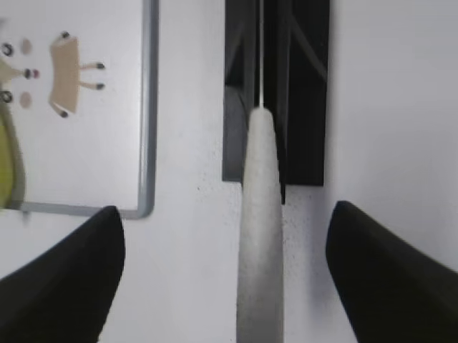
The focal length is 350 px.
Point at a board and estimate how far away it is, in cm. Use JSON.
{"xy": [79, 60], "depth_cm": 28.5}
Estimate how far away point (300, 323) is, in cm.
27.8
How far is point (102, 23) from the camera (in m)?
0.28
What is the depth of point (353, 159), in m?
0.27
